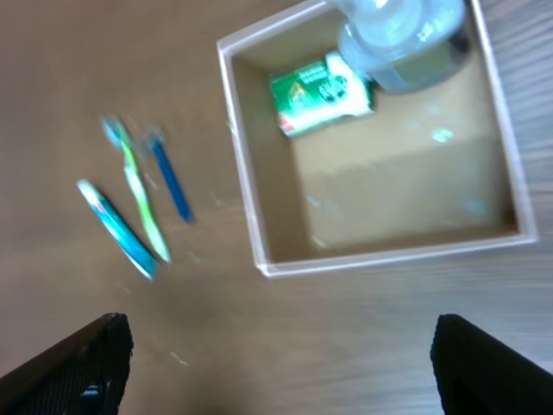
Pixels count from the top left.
Robot, how far forward along the approach axis is the container at pixel (391, 189) from your fingertips? Measure in cm.
=> 25.9
Which side of the fingers is the container at pixel (391, 189) on, and how far over? Measure in cm. Count right as positive.
=> +10.5
